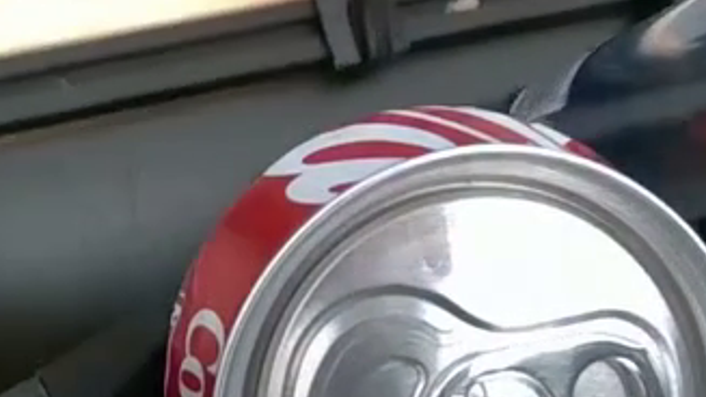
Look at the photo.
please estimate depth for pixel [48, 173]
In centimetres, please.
approx. 20.7 cm
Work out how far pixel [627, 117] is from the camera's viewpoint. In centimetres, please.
approx. 16.0 cm
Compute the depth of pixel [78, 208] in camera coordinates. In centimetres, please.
approx. 20.9 cm
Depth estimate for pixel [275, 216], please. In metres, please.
approx. 0.073 m
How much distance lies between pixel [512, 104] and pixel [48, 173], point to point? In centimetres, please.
approx. 14.9 cm
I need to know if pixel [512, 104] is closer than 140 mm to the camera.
nope
